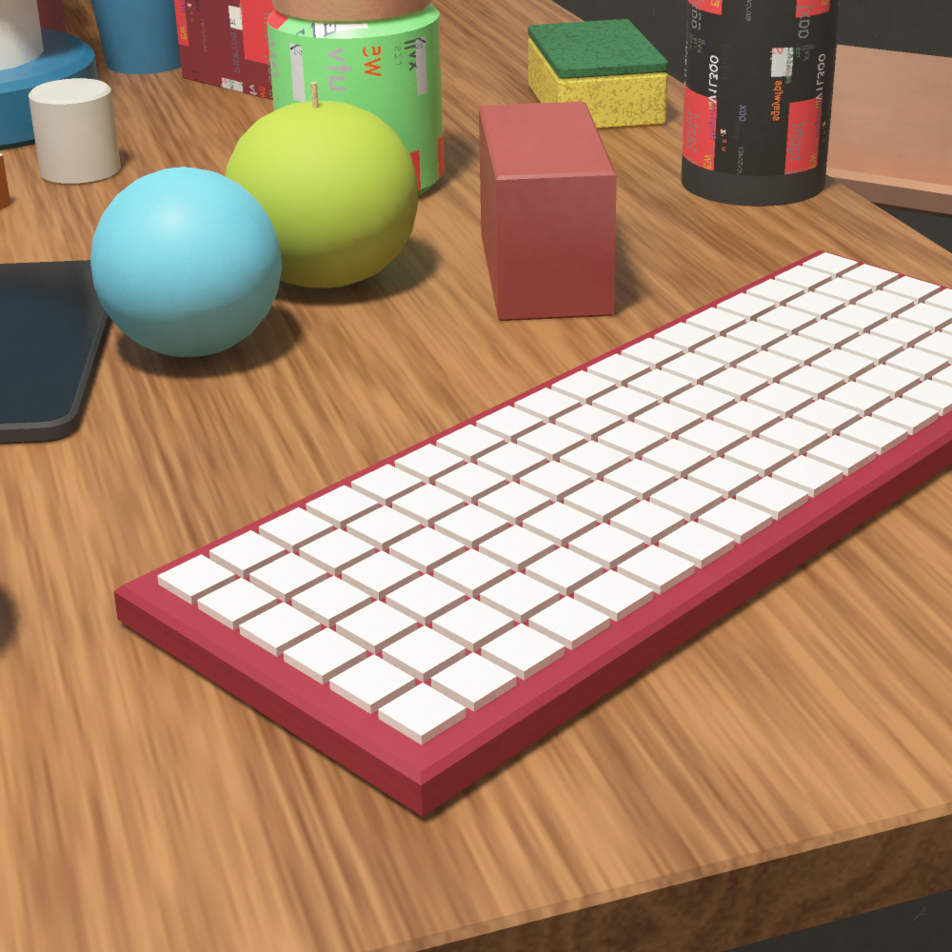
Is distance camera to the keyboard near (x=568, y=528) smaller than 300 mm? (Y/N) N.
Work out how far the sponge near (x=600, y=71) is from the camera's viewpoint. About 899 mm.
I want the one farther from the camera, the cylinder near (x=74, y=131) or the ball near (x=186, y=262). The cylinder.
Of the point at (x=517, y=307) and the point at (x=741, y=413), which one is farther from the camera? The point at (x=517, y=307).
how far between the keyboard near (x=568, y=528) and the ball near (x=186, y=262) About 196 mm.
